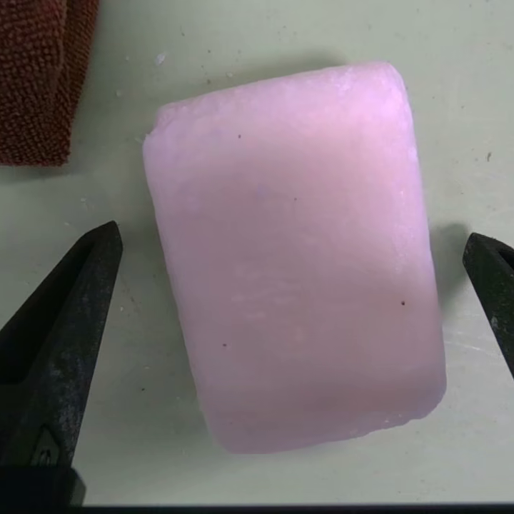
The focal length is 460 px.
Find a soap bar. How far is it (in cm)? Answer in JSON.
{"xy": [281, 165], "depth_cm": 9.7}
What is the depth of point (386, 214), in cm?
10.0
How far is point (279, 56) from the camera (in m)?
0.12
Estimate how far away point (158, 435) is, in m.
0.14
